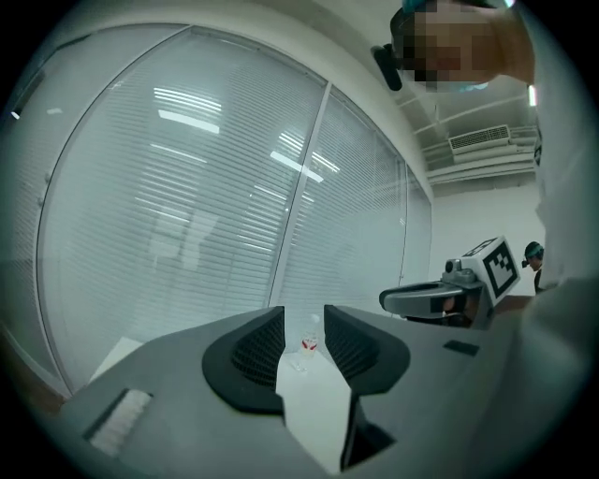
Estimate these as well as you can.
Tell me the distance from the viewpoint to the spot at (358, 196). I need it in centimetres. approx. 79.6 cm
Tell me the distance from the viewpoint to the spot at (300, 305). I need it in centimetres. approx. 60.1 cm
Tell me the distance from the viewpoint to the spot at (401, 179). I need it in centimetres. approx. 113.8 cm
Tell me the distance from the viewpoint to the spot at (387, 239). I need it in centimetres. approx. 93.7 cm
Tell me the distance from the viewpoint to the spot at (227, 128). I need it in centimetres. approx. 43.2 cm
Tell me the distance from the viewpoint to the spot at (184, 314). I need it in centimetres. approx. 37.0 cm
